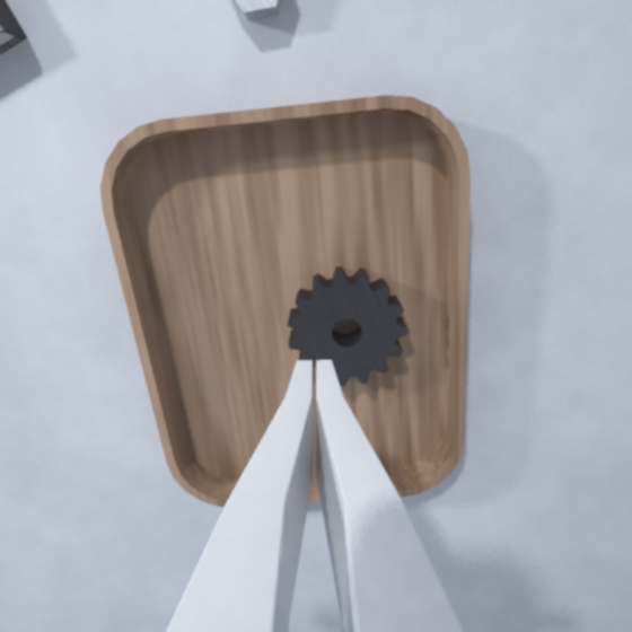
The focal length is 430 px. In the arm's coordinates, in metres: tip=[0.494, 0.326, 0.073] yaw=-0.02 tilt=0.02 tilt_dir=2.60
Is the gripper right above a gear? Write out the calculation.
Gear: at (357, 306)
Going straight down, the gripper lands at: (317, 321)
Error right in the picture ≈ 0.017 m
Error up in the picture ≈ 0.006 m
Picture right, in the arm's axes = (cos(yaw), sin(yaw)) = (cos(-0.02), sin(-0.02)) = (1.000, -0.020)
Picture up, in the arm's axes = (-sin(yaw), cos(yaw)) = (0.020, 1.000)
Move = error right · picture right + error up · picture up = 0.017 · (1.000, -0.020) + 0.006 · (0.020, 1.000) = (0.017, 0.006) m
Goal = tip + move = (0.494, 0.326) + (0.017, 0.006) = (0.511, 0.332) m
Distance to move = √(0.017² + 0.006²) = 0.018 m
Lined up (within 0.02 m)? 0.018 < 0.02, so yes
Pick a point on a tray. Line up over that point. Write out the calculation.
Tray: at (264, 240)
Going straight down, the gripper lands at: (317, 321)
Error right in the picture ≈ -0.022 m
Error up in the picture ≈ 0.031 m
Picture right, in the arm's axes = (cos(yaw), sin(yaw)) = (cos(-0.02), sin(-0.02)) = (1.000, -0.020)
Picture up, in the arm's axes = (-sin(yaw), cos(yaw)) = (0.020, 1.000)
Move = error right · picture right + error up · picture up = -0.022 · (1.000, -0.020) + 0.031 · (0.020, 1.000) = (-0.021, 0.031) m
Goal = tip + move = (0.494, 0.326) + (-0.021, 0.031) = (0.473, 0.357) m
Distance to move = √((-0.021)² + 0.031²) = 0.037 m
Lined up before the move (within 0.02 m)? 0.037 ≥ 0.02, so no
